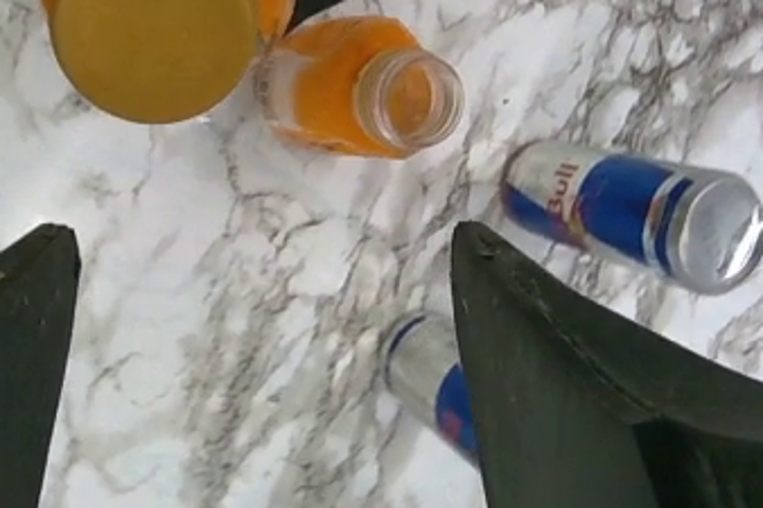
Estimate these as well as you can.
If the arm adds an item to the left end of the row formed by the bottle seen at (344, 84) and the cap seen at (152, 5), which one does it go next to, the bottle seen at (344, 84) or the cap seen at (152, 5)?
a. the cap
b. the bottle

a

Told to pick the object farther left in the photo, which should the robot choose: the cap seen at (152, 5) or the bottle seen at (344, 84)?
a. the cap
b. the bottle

a

